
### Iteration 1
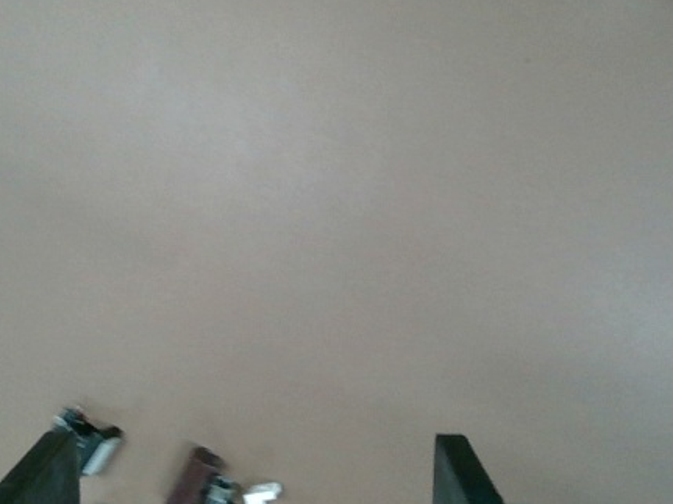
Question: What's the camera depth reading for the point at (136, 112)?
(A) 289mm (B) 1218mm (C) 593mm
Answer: (C)


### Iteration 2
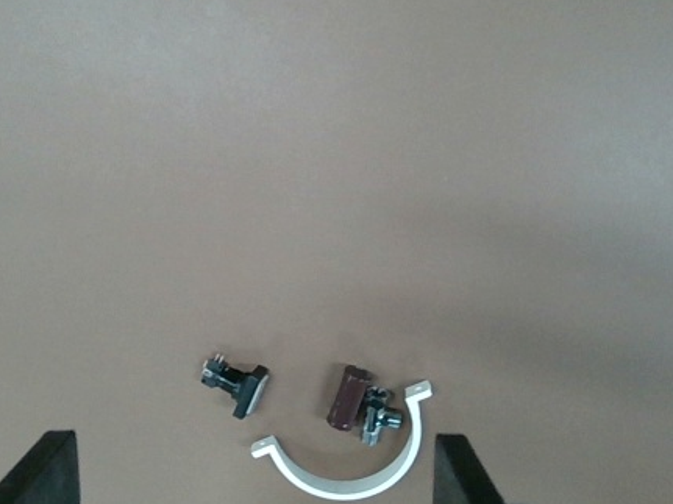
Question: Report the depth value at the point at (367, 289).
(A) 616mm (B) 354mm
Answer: (A)

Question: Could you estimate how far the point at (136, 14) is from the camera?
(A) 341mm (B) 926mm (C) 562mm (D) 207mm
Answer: (C)

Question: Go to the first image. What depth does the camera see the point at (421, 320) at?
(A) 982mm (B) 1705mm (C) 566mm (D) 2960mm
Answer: (C)

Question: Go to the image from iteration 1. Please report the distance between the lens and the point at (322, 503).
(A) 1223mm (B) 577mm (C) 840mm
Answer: (B)

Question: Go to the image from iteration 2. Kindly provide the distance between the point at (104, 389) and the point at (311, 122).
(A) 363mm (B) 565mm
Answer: (A)

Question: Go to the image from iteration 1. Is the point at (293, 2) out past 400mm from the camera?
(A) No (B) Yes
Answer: (B)

